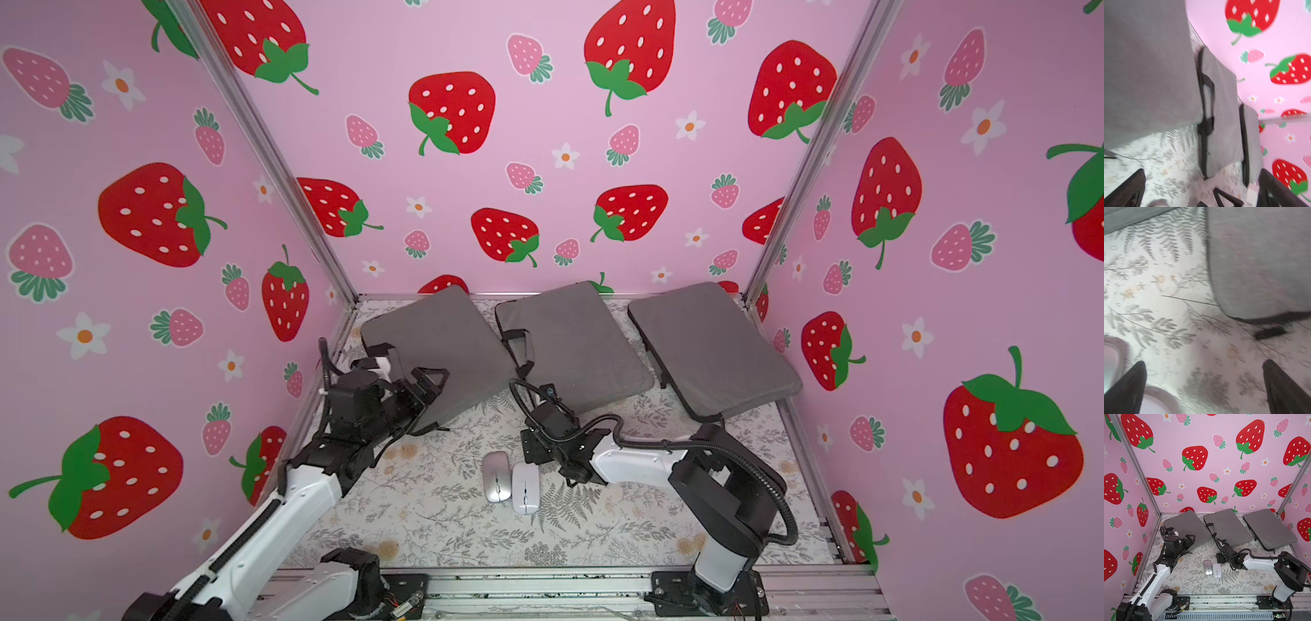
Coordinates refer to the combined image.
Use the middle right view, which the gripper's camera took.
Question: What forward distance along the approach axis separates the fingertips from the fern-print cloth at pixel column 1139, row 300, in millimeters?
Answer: ~81 millimeters

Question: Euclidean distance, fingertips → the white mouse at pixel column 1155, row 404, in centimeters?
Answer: ~6.8 centimeters

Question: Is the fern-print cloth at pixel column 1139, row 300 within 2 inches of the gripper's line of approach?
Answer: No

